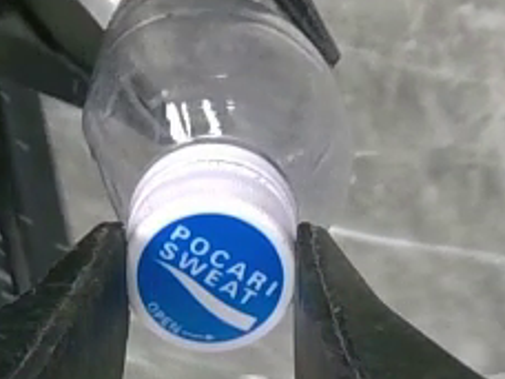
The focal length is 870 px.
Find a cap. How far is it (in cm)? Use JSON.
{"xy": [211, 222], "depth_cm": 13.6}
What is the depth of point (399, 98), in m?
0.39
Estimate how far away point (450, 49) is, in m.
0.38
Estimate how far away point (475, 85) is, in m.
0.38
